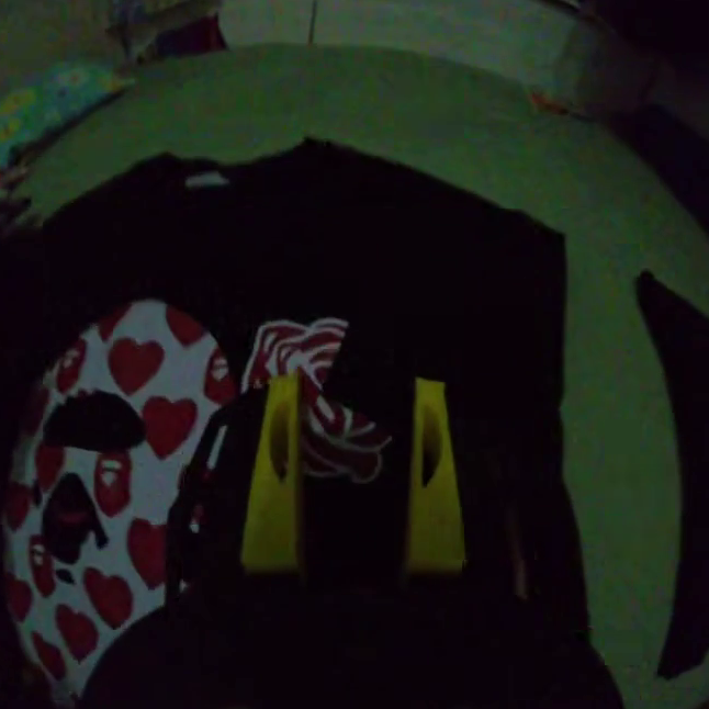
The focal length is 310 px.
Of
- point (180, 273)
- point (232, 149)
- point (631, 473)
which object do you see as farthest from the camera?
point (232, 149)

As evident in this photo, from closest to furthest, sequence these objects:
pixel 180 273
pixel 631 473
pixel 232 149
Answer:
pixel 631 473
pixel 180 273
pixel 232 149

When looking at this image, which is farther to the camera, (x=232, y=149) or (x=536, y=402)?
(x=232, y=149)

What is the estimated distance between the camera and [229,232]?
28.9 centimetres

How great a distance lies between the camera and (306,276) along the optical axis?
10.22 inches

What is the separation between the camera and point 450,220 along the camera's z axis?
296 millimetres

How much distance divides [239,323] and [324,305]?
7.1cm

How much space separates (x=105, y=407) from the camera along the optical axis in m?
0.21

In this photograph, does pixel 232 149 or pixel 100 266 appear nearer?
pixel 100 266

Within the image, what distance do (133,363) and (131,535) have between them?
13.9 cm

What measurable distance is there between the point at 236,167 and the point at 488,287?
1.084 feet

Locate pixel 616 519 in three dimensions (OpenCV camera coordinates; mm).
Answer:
(211, 124, 166)

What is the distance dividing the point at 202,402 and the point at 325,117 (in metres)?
0.52

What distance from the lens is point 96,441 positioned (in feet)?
0.64

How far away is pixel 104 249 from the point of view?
0.28 m

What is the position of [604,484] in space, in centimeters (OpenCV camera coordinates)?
(19.8, 9.6, 17.8)

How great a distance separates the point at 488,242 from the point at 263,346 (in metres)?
0.24

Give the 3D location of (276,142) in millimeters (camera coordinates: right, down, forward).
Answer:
(-119, -326, 407)

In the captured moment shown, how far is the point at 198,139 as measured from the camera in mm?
427

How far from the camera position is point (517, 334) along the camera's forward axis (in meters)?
0.23

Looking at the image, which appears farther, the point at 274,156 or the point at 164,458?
the point at 274,156

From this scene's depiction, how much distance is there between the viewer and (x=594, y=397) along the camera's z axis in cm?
21.2

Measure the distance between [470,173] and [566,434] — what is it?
363mm
